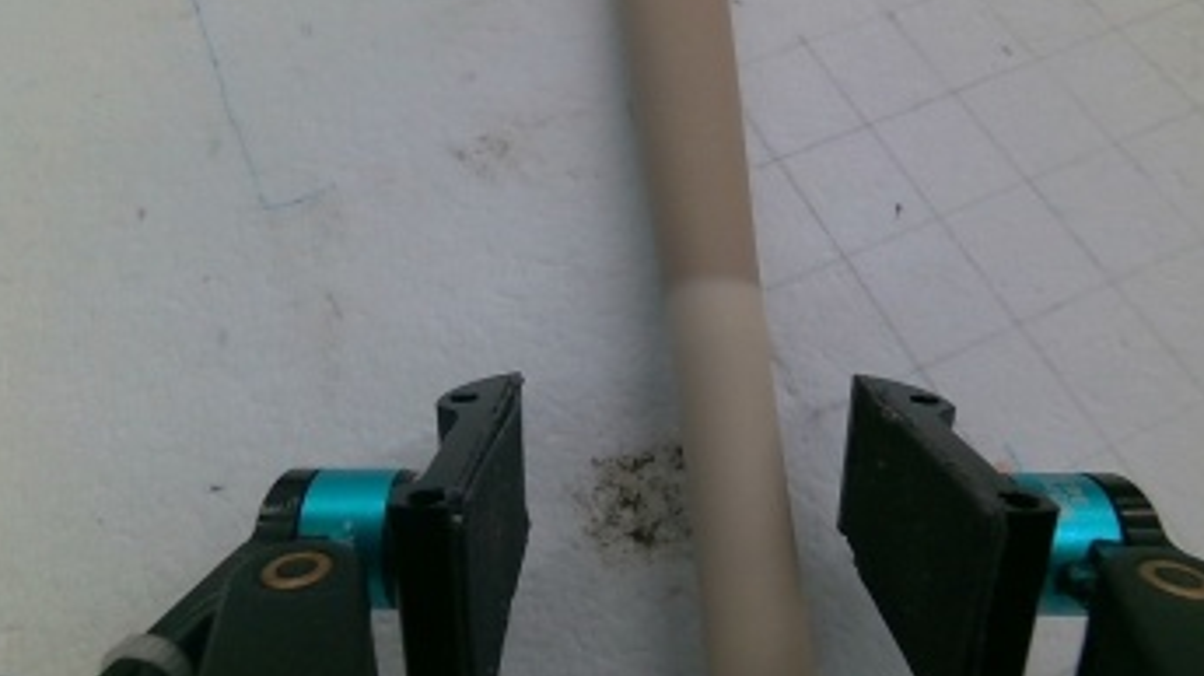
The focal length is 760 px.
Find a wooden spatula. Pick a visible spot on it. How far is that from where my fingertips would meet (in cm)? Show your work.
Where the fingertips would meet: at (678, 449), depth ≈ 11.4 cm
Wooden spatula: at (729, 415), depth ≈ 12.2 cm
Ahead = object depth - fingertip depth = 12.2 - 11.4 = 0.8 cm
Right of the fingertips ≈ 0.9 cm
Down from the fingertips ≈ -0.5 cm
Straight-line distance = √(ahead² + right² + down²) = √(0.8² + 0.9² + (-0.5)²) = 1.3 cm
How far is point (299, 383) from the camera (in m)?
0.127
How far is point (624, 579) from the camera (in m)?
0.113
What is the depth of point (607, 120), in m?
0.147
